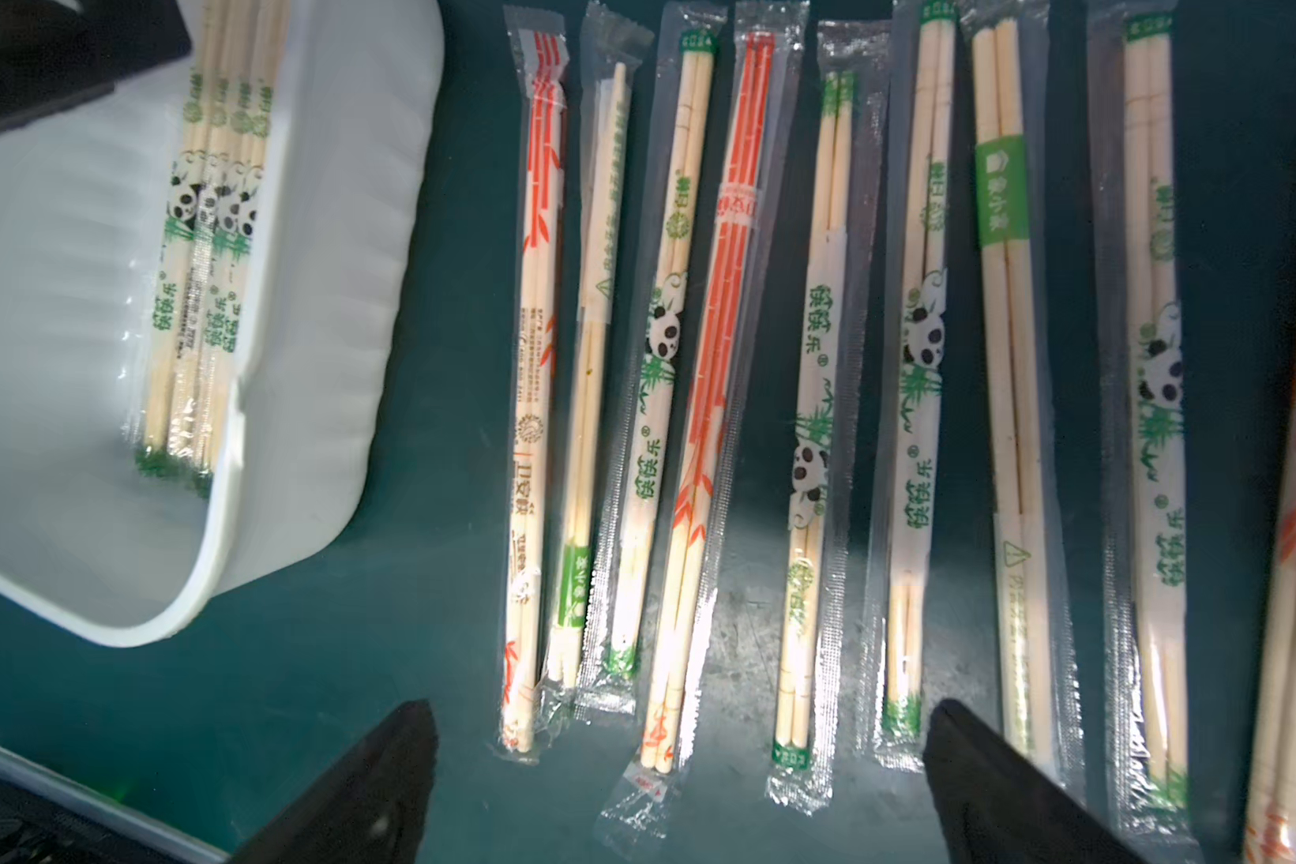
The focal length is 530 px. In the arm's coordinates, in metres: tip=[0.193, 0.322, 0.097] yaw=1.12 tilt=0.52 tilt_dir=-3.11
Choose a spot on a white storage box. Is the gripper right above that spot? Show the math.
White storage box: pixel (98, 542)
Going straight down, the gripper lands at: (738, 605)
Offset right in the picture: about -0.232 m
Offset up in the picture: about 0.013 m
Picture right, in the arm's axes = (cos(yaw), sin(yaw)) = (cos(1.12), sin(1.12)) = (0.436, 0.900)
Picture up, in the arm's axes = (-sin(yaw), cos(yaw)) = (-0.900, 0.436)
Move = offset right * picture right + offset up * picture up = -0.232 * (0.436, 0.900) + 0.013 * (-0.900, 0.436) = (-0.113, -0.203) m
New position = tip + move = (0.193, 0.322) + (-0.113, -0.203) = (0.080, 0.119) m
Distance to move = sqrt((-0.113)^2 + (-0.203)^2) = 0.232 m
Lined up (within 0.02 m)? 0.232 >= 0.02, so no
